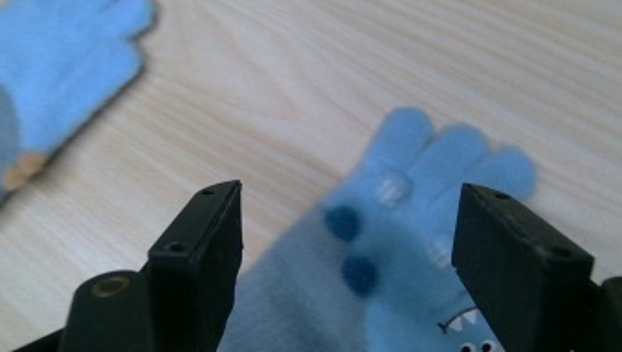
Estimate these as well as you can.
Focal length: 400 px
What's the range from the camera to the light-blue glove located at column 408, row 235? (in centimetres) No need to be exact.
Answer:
14 cm
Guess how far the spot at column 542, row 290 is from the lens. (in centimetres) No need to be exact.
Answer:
7 cm
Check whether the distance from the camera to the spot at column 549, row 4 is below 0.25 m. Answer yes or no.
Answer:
Yes
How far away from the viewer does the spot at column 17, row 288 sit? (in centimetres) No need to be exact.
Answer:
17 cm
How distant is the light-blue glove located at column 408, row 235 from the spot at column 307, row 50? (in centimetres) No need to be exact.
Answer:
9 cm
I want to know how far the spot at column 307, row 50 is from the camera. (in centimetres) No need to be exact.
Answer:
17 cm
